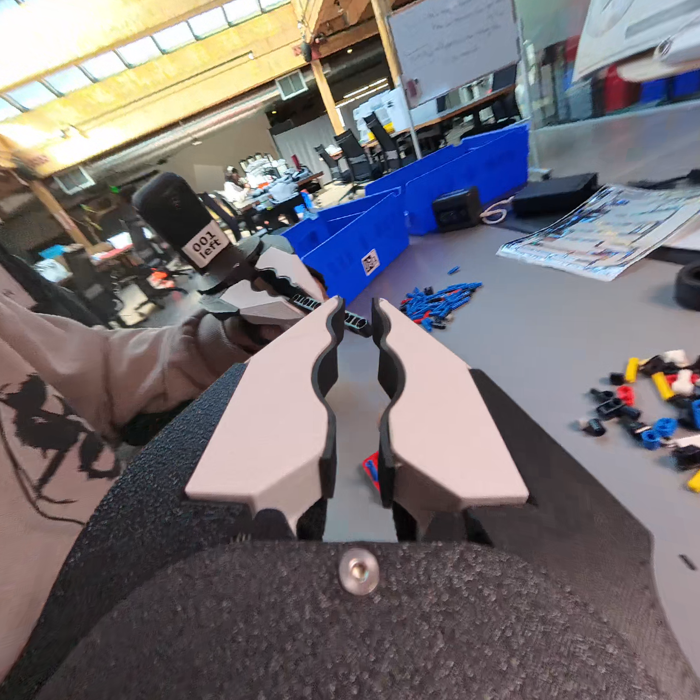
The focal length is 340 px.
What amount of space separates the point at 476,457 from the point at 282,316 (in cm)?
19.1

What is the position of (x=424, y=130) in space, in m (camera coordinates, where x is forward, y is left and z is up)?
(3.320, -0.764, 2.243)

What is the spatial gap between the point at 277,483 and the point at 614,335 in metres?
0.298

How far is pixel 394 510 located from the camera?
0.217m

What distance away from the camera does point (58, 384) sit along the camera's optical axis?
353 millimetres

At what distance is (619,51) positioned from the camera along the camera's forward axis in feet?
1.019

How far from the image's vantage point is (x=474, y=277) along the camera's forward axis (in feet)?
1.408

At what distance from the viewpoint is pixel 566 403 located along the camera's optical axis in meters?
0.232

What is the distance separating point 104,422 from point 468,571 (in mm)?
455

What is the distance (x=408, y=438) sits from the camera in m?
0.075

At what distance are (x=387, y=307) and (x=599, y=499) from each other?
81 millimetres

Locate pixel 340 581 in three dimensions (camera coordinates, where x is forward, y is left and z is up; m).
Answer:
(0.051, 0.001, -0.033)

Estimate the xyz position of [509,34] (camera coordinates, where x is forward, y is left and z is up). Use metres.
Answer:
(2.367, -1.187, 2.352)

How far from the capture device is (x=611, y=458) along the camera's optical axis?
19.3 centimetres

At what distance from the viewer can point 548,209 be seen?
1.647ft

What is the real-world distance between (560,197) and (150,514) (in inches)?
23.45

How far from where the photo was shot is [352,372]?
36.4 cm
